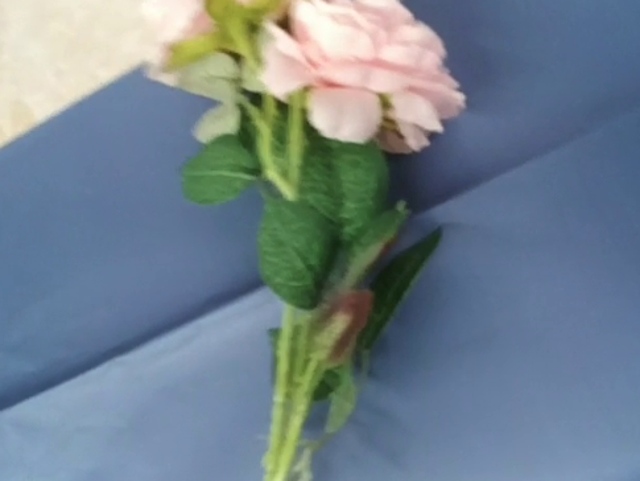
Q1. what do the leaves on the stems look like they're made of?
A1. probably fabric, with plastic stems

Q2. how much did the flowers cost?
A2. can't tell from the photo

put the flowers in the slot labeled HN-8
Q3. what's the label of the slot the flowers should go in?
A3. HN-8

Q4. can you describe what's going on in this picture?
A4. a bunch of pink flowers with green stems and leaves is lying on a smooth blue surface with creases running across it. a pale beige area shows in the top left corner, and the picture is a bit blurry.

Q5. What's the camera's distance to the spot @ <589, 344> (mm)? Leave out the unit.
A5. 224

